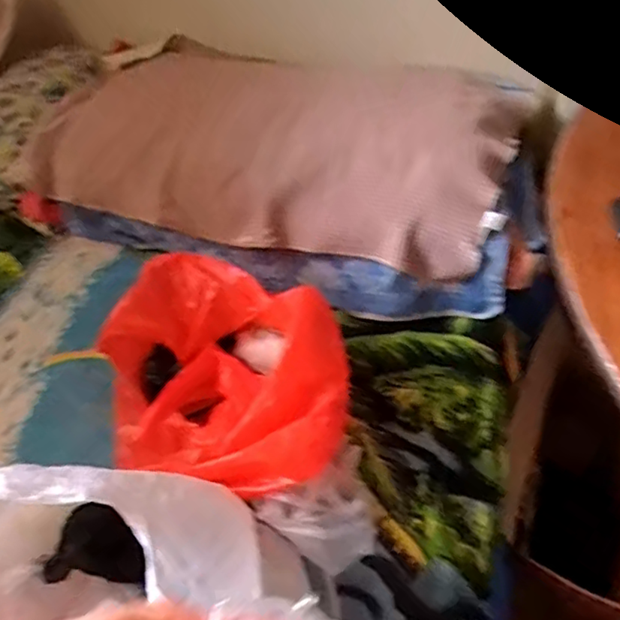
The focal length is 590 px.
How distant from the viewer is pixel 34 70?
2.717 feet

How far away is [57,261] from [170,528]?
0.52m

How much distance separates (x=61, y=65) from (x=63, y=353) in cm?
44.4

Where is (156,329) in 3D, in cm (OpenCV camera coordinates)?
(-18.3, 2.3, 70.7)

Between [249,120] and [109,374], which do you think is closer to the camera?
[109,374]

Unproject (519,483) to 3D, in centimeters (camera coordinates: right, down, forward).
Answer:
(24.2, 20.0, 68.2)

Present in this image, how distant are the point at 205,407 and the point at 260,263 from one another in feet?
0.76

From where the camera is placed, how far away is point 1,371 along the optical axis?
0.74m

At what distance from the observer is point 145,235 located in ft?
2.76

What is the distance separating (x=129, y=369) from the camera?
716 millimetres

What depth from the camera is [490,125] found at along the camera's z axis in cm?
76.1

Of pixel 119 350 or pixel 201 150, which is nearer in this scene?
pixel 119 350

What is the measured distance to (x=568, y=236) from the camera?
0.46 m

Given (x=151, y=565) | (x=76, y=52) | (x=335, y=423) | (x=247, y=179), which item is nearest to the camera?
(x=151, y=565)

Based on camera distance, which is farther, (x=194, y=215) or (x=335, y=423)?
(x=194, y=215)

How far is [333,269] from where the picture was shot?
779mm

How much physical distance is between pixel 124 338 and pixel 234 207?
0.23m

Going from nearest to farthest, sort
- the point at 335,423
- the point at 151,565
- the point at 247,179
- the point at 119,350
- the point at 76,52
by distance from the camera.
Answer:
the point at 151,565
the point at 335,423
the point at 119,350
the point at 247,179
the point at 76,52

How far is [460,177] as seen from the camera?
0.70 meters

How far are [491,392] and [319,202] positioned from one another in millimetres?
316

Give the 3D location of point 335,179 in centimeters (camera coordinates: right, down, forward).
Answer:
(3.3, -16.6, 75.2)

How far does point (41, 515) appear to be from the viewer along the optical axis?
0.52m

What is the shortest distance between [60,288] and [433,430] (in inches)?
20.88
